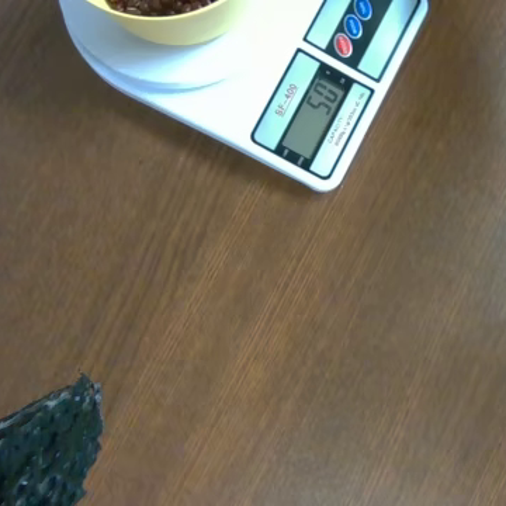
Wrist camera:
<question>The scale seen at (280, 89) — how far ahead of the fingertips along the approach axis, in centimetres? Use a full sentence.</question>
<answer>In the gripper's forward direction, the gap from the tips to the scale seen at (280, 89) measures 23.1 centimeters.</answer>
<question>The bowl seen at (196, 27) — how far ahead of the fingertips along the approach axis, in centimetres? Use a full sentence.</question>
<answer>In the gripper's forward direction, the gap from the tips to the bowl seen at (196, 27) measures 19.8 centimeters.</answer>
<question>Up or down from the gripper's aim in the wrist cam: how far to the bowl seen at (196, 27), in centimetres? Use a full sentence.</question>
<answer>In the tool frame, the up-or-down offset from the tool line to the bowl seen at (196, 27) is 7.4 centimeters up.</answer>
<question>What left-right and up-down translation of the end effector aligns it with the scale seen at (280, 89), leaving depth alone, in centimetres? Use a full sentence.</question>
<answer>Relative to where the gripper currently aims, the scale seen at (280, 89) lies 2.4 centimeters left and 3.9 centimeters up.</answer>
<question>In which direction and by how much should the end effector translate sideways to align with the bowl seen at (196, 27), in centimetres? Use a full sentence.</question>
<answer>Seen from the wrist camera, the bowl seen at (196, 27) is offset from the fingertips by 6.5 centimeters left.</answer>
